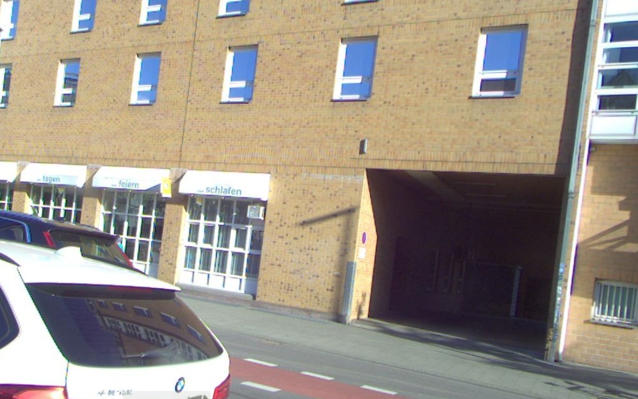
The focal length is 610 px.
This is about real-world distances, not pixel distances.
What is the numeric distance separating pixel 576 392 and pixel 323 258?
791 cm

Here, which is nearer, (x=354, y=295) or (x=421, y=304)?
(x=354, y=295)

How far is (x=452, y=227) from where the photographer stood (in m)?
27.7

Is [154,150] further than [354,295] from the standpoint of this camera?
Yes

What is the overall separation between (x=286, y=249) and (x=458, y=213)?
1166 centimetres

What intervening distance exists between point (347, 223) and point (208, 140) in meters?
5.51

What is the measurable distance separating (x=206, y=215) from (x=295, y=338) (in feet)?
25.5

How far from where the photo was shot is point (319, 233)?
18242 mm

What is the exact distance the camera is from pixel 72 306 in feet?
8.25

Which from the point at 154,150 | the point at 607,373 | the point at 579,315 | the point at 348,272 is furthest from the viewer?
the point at 154,150

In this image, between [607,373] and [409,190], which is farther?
[409,190]

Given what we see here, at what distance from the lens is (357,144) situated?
1820cm

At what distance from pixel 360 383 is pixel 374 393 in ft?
2.21

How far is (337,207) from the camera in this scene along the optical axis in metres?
18.2

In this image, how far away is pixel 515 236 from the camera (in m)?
32.2

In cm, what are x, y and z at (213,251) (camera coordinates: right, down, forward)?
(-343, 163, 1975)

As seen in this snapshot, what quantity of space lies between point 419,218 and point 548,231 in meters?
10.5

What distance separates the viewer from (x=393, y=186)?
20.4 m

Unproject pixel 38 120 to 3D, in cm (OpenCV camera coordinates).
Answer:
(-1105, -307, 2333)

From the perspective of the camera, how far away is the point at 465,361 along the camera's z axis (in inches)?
544

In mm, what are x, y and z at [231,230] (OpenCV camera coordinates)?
(-2812, 954, 19573)

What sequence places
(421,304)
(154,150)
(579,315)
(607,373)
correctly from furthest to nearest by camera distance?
(421,304)
(154,150)
(579,315)
(607,373)

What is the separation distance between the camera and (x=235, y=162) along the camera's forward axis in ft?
64.5
